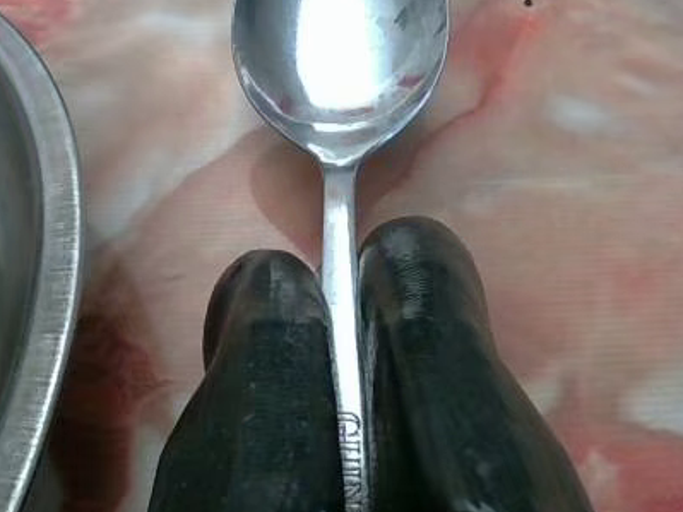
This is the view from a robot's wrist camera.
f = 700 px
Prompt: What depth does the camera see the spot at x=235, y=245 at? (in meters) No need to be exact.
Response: The spot at x=235, y=245 sits about 0.13 m away.

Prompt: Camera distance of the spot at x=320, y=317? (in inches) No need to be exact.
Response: Roughly 3 in from the viewpoint.

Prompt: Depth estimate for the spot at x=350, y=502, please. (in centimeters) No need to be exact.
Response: Close to 8 cm.

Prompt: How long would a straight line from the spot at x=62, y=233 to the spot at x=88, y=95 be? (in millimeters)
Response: I'd say 74 mm.

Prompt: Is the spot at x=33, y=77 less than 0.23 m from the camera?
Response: Yes.

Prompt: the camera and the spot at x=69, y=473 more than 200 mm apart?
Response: No.

